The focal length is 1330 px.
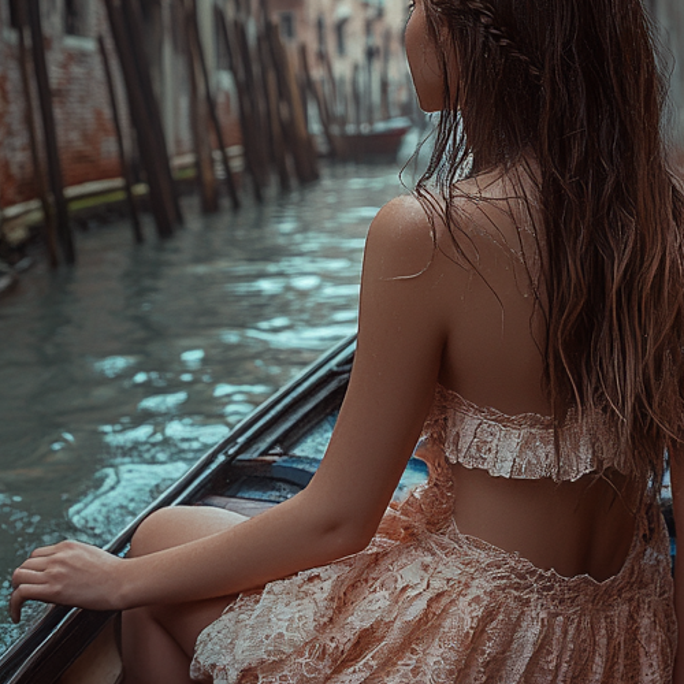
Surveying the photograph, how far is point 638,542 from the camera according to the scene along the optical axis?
1.60 metres

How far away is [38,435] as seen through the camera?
4.89m

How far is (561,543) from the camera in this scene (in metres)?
1.51

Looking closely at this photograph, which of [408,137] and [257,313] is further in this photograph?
[408,137]

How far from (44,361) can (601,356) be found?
5001 mm

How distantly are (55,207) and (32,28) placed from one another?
1374mm

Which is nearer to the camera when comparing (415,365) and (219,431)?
(415,365)

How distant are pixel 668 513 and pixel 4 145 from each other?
304 inches

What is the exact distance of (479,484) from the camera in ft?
4.95

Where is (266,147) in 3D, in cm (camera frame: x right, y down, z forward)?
(-98, -254, 1724)

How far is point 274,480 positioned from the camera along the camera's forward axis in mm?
2789

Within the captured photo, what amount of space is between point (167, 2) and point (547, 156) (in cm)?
1371

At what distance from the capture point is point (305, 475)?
2784 millimetres

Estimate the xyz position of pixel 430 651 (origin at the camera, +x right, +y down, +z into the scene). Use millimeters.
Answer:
(97, 338, 1463)

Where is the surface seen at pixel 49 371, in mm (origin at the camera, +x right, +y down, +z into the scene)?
(-1293, 128, 5964)

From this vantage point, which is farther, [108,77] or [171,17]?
[171,17]

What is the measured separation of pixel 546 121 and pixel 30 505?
3032 mm

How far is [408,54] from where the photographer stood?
1537 millimetres

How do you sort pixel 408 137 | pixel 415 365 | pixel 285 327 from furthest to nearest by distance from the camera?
pixel 408 137 > pixel 285 327 > pixel 415 365

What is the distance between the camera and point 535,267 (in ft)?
4.64

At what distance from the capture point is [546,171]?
4.60ft

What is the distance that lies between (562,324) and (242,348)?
521cm

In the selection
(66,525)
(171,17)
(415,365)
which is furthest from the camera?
(171,17)
